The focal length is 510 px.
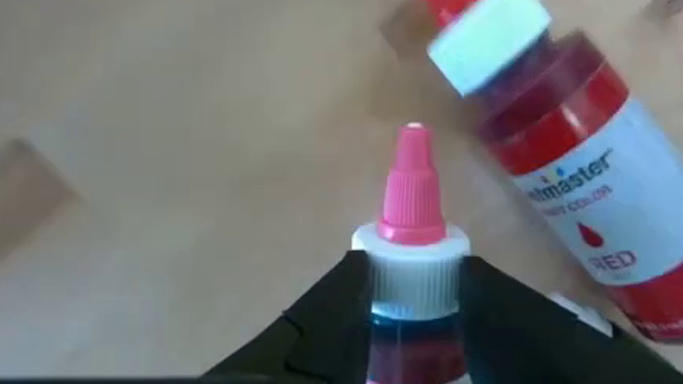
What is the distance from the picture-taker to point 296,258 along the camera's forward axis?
0.147 metres

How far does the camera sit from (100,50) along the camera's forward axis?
5.58 inches

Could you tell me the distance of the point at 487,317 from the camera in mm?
84

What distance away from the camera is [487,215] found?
5.61 inches

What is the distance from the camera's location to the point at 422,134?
4.29 inches

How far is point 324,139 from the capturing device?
14.2cm

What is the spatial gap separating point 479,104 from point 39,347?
145 millimetres

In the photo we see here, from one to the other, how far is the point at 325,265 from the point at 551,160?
2.73 inches

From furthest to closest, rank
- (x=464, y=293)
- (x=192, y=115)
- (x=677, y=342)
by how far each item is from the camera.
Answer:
(x=192, y=115) → (x=677, y=342) → (x=464, y=293)

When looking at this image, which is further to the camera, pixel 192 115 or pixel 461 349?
pixel 192 115

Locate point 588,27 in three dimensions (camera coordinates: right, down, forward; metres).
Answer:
(0.068, -0.045, 0.133)

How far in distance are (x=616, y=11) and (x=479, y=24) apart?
0.052 meters

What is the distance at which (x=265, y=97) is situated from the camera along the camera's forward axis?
141mm

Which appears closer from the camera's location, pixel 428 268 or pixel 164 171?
pixel 428 268

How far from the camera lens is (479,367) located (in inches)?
3.50

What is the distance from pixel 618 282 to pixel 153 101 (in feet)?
0.427

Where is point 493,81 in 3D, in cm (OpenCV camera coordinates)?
(3.4, -2.5, 11.1)

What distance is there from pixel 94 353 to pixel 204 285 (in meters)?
0.041

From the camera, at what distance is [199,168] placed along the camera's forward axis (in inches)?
5.71

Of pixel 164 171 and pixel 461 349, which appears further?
pixel 164 171

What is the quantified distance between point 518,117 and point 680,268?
5.0 centimetres

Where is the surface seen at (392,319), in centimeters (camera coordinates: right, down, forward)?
(1.1, 2.6, 10.3)

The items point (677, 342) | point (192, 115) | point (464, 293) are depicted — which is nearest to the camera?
point (464, 293)
